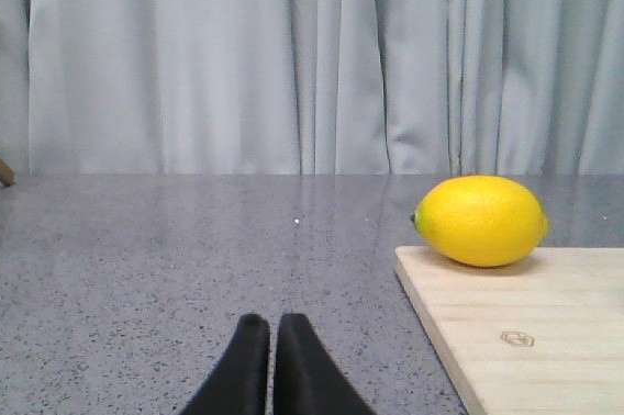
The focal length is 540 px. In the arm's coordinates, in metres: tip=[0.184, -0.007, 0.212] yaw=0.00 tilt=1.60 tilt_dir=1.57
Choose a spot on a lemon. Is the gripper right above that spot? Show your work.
Lemon: at (479, 220)
Where the gripper would land: below the picture
Offset right in the picture ≈ 0.146 m
Offset up in the picture ≈ 0.243 m
Picture right, in the arm's axes = (cos(yaw), sin(yaw)) = (cos(0.00), sin(0.00)) = (1.000, 0.000)
Picture up, in the arm's axes = (-sin(yaw), cos(yaw)) = (0.000, 1.000)
Move = offset right × picture right + offset up × picture up = 0.146 × (1.000, 0.000) + 0.243 × (0.000, 1.000) = (0.146, 0.243) m
Goal = tip + move = (0.184, -0.007) + (0.146, 0.243) = (0.330, 0.236) m
Distance to move = √(0.146² + 0.243²) = 0.283 m
Lined up (within 0.02 m)? 0.283 ≥ 0.02, so no
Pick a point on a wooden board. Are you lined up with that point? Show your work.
Wooden board: at (526, 335)
Where the gripper would land: below the picture
Offset right in the picture ≈ 0.149 m
Offset up in the picture ≈ 0.165 m
Picture right, in the arm's axes = (cos(yaw), sin(yaw)) = (cos(0.00), sin(0.00)) = (1.000, 0.000)
Picture up, in the arm's axes = (-sin(yaw), cos(yaw)) = (0.000, 1.000)
Move = offset right × picture right + offset up × picture up = 0.149 × (1.000, 0.000) + 0.165 × (0.000, 1.000) = (0.149, 0.165) m
Goal = tip + move = (0.184, -0.007) + (0.149, 0.165) = (0.333, 0.158) m
Distance to move = √(0.149² + 0.165²) = 0.222 m
Lined up (within 0.02 m)? 0.222 ≥ 0.02, so no
